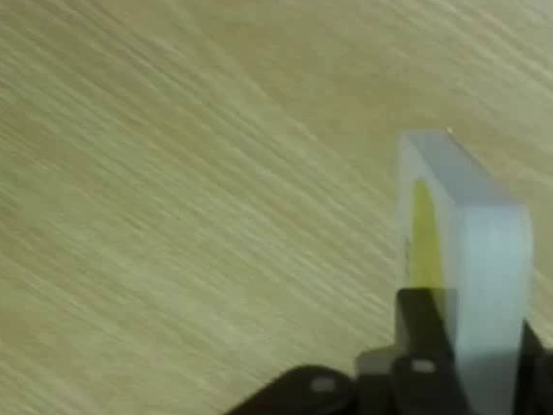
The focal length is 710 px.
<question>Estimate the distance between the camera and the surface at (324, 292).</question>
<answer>Approximately 36.0 cm.</answer>
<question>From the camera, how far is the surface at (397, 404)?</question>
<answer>The surface at (397, 404) sits about 11.2 cm away.</answer>
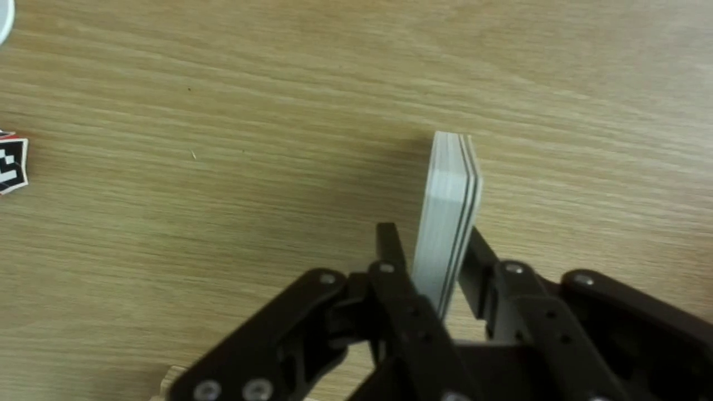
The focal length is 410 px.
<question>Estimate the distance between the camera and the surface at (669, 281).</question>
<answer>Approximately 24.5 cm.</answer>
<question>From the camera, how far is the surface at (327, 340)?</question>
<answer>The surface at (327, 340) sits about 11.9 cm away.</answer>
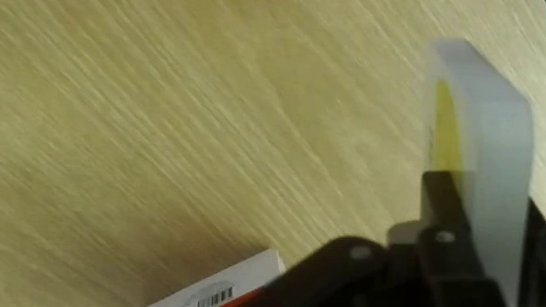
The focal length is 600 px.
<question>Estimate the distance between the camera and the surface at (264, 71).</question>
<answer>Approximately 33.3 cm.</answer>
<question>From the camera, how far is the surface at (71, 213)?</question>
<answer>The surface at (71, 213) sits about 35.5 cm away.</answer>
